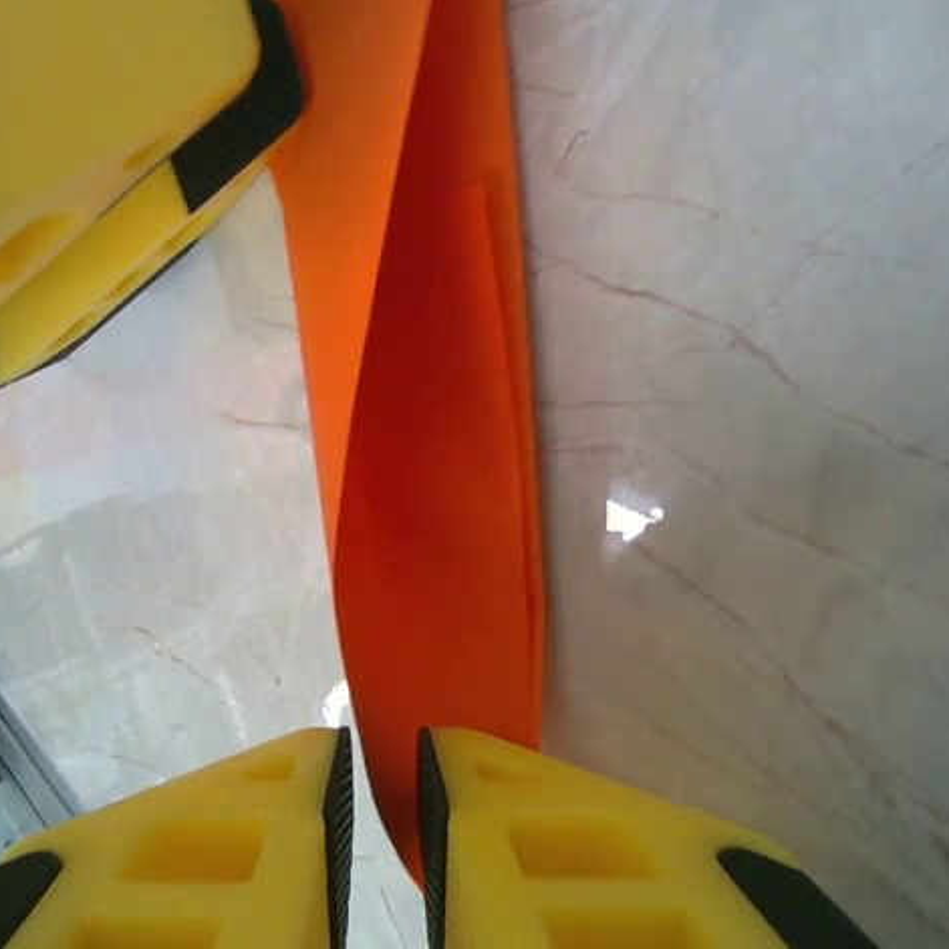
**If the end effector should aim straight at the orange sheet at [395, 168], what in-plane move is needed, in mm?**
1 mm to the right and 63 mm up, roughly.

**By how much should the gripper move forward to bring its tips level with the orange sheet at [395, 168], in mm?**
Roughly 29 mm.

